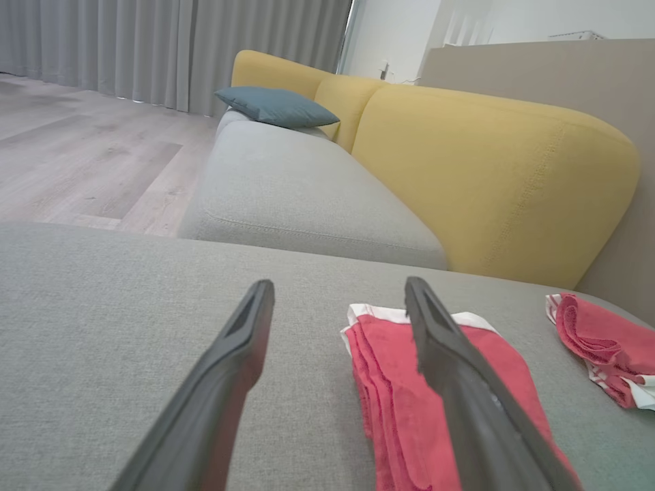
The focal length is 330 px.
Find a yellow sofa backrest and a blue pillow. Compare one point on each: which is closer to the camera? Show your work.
Yellow sofa backrest: at (511, 171), depth ≈ 67.0 cm
Blue pillow: at (274, 106), depth ≈ 157.6 cm
Depths: 67.0 < 157.6
Closer: yellow sofa backrest
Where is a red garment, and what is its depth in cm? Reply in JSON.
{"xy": [629, 350], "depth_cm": 37.3}
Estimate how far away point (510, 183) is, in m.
0.668
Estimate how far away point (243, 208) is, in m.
0.620
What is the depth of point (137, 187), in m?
1.414
